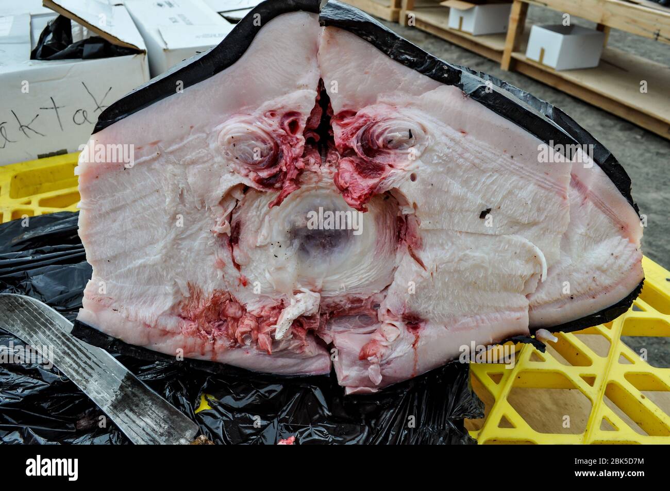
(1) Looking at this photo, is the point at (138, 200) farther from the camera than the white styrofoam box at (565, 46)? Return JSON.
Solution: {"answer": false}
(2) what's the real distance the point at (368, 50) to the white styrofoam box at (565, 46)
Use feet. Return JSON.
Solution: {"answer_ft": 9.2}
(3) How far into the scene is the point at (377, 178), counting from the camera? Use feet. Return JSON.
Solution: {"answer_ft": 5.9}
